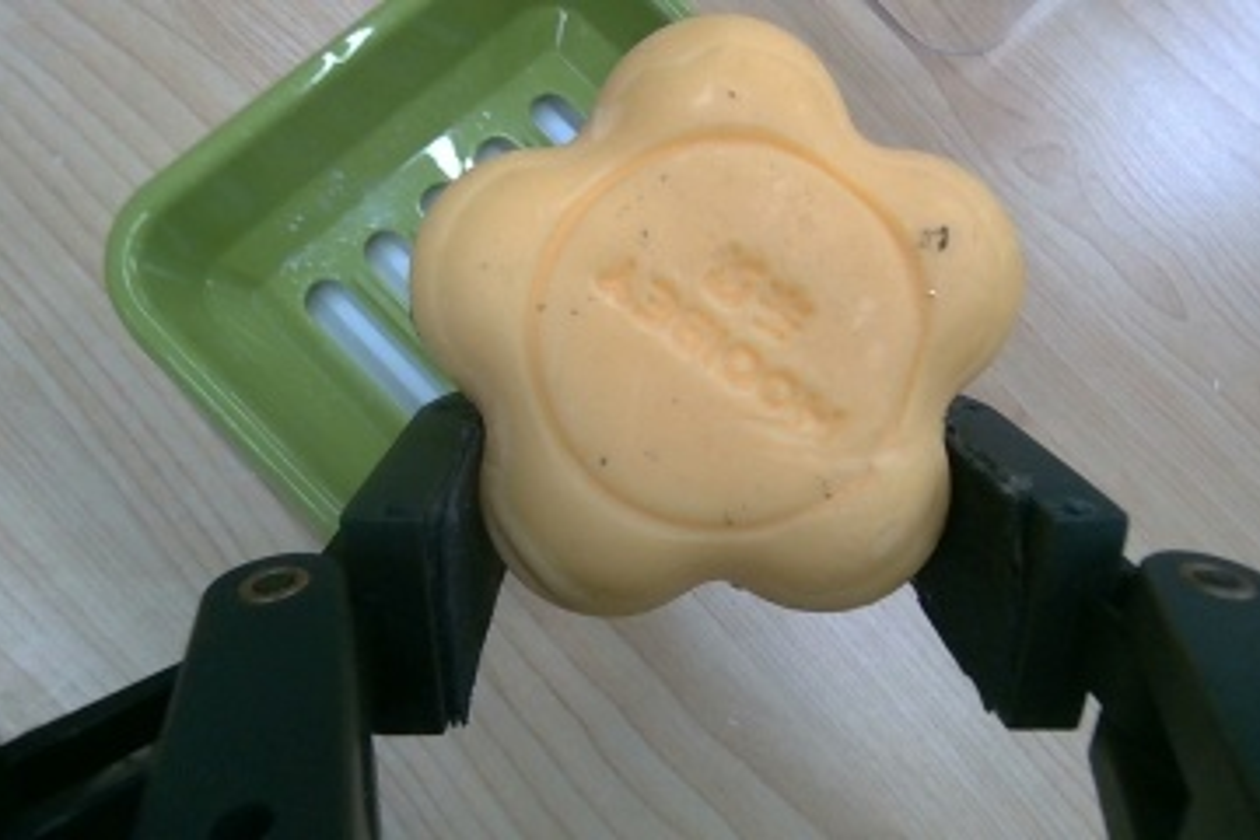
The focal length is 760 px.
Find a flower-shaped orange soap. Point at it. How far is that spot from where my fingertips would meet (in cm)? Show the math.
Where the fingertips would meet: at (716, 463), depth ≈ 11.2 cm
Flower-shaped orange soap: at (715, 281), depth ≈ 6.8 cm
Forward = object depth - fingertip depth = 6.8 - 11.2 = -4.4 cm
Right of the fingertips ≈ -0.4 cm
Down from the fingertips ≈ -1.9 cm
Distance = √(forward² + right² + down²) = √((-4.4)² + (-0.4)² + (-1.9)²) = 4.8 cm
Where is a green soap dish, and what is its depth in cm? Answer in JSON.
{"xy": [264, 236], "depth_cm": 16.4}
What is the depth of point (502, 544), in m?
0.079
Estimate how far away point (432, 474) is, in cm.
7.3
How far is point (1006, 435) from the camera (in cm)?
8.3
